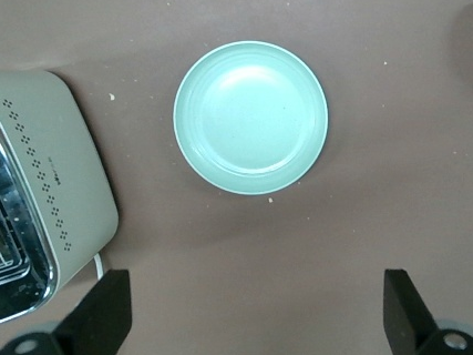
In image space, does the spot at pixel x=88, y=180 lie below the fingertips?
No

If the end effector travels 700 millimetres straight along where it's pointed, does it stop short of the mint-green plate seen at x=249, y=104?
No

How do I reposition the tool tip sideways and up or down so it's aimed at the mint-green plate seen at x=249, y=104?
Left by 38 millimetres, up by 41 millimetres

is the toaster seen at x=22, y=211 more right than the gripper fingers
No

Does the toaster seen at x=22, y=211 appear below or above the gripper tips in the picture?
Above

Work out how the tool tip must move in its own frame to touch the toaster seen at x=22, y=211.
Left by 239 millimetres, down by 49 millimetres, forward by 235 millimetres

